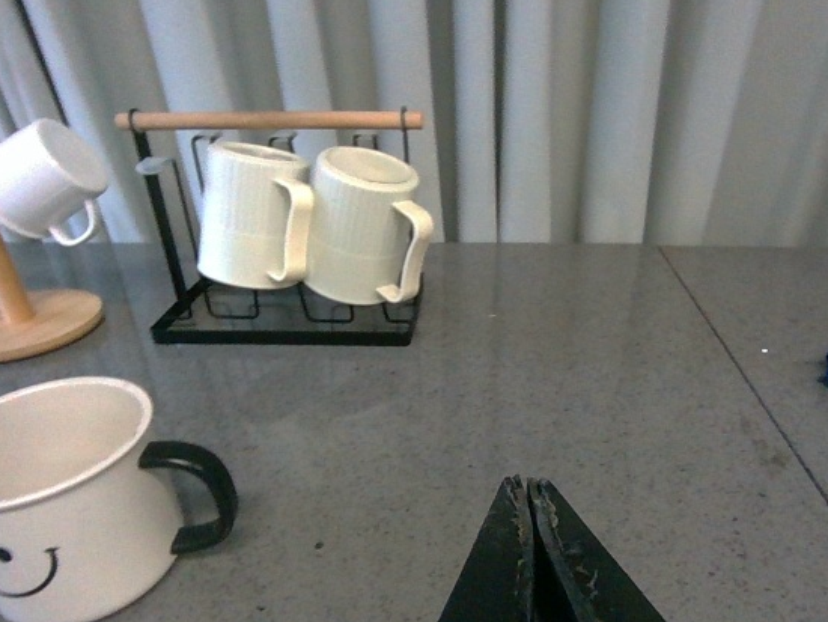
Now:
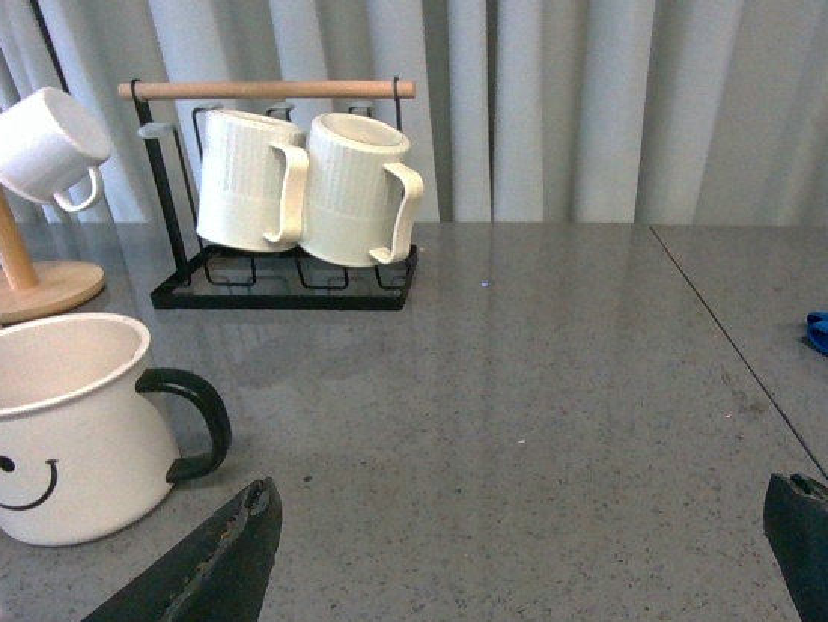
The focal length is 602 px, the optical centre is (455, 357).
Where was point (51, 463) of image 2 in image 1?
[52, 550]
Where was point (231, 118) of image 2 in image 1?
[232, 154]
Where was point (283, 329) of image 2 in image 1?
[288, 367]
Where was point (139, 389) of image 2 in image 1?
[142, 465]
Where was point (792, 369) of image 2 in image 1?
[813, 414]
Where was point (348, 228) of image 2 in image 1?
[355, 266]
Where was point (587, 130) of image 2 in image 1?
[596, 149]
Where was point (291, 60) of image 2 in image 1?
[292, 80]
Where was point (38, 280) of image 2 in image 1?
[34, 313]
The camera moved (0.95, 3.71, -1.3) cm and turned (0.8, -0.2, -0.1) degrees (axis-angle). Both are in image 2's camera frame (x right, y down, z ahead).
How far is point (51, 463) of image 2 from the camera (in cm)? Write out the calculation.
Same point in image 1: (52, 550)
Lens distortion: small
With the camera's turn undone = (52, 550) rotated by (-0.8, 0.2, 0.1) degrees = (53, 558)
Shift in y = 558 - 463 = 95 px
Pixels from centre = 558 - 357 = 201 px
Depth = (focal length · move down - pixels from centre · move ahead) / shift = (602 · 3.71 - 201 · (-1.3)) / 95 = (2233.42 - (-261.3)) / 95 = 2494.72 / 95 = 26.3 cm
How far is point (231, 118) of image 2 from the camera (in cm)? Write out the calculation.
Same point in image 1: (232, 154)
Lens distortion: small
With the camera's turn undone = (232, 154) rotated by (-0.8, 0.2, 0.1) degrees = (236, 163)
Shift in y = 163 - 118 = 45 px
Pixels from centre = 163 - 357 = -194 px
Depth = (focal length · move down - pixels from centre · move ahead) / shift = (602 · 3.71 - (-194) · (-1.3)) / 45 = (2233.42 - 252.2) / 45 = 1981.22 / 45 = 44.0 cm
